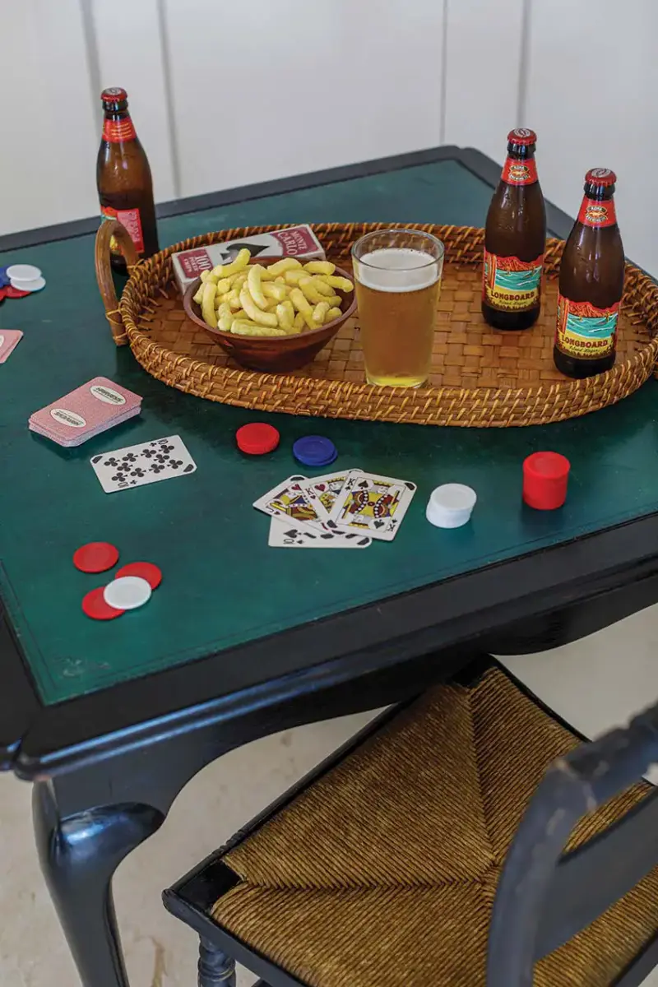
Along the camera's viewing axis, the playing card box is 1.8 metres out.
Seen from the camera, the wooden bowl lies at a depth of 1.6 metres.
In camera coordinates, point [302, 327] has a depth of 1.6 metres.
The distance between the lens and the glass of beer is 1.5 metres.
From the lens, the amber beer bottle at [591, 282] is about 1.6 metres away.
